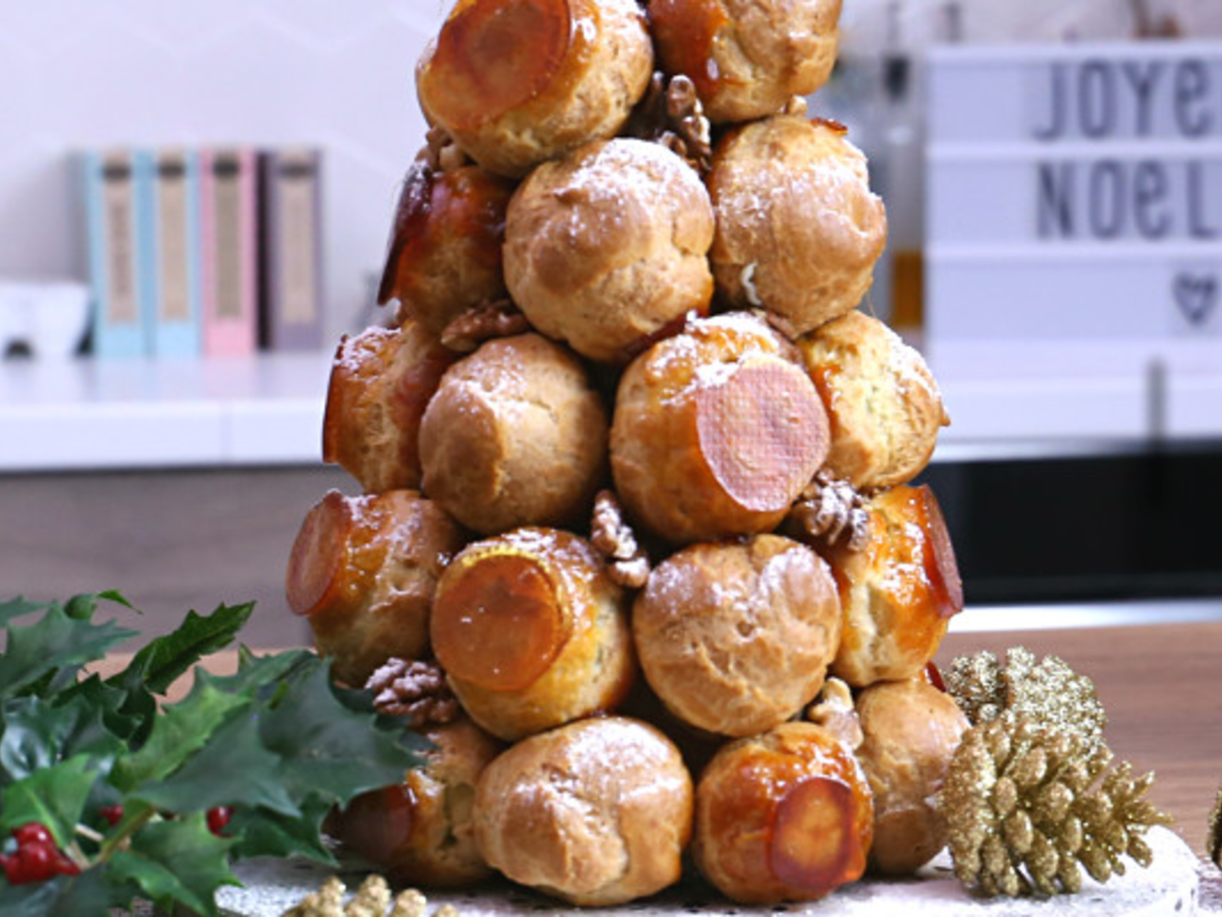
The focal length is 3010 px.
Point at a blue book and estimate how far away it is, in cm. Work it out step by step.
Pixel: (173, 253)
Edges: (171, 147), (175, 355)
Span in pixels = sqrt((175 - 171)^2 + (355 - 147)^2) = 208 px
Physical span: about 18.1 cm
Distance = focal length * physical span / span in pixels = 3010 * 18.1 / 208 = 261.9 cm
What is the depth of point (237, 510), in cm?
222.6
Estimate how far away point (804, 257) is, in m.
1.349
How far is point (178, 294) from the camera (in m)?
2.635
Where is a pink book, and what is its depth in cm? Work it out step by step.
Pixel: (230, 251)
Edges: (228, 355), (230, 147)
Span in pixels = sqrt((230 - 228)^2 + (355 - 147)^2) = 208 px
Physical span: about 18.1 cm
Distance = focal length * physical span / span in pixels = 3010 * 18.1 / 208 = 261.9 cm
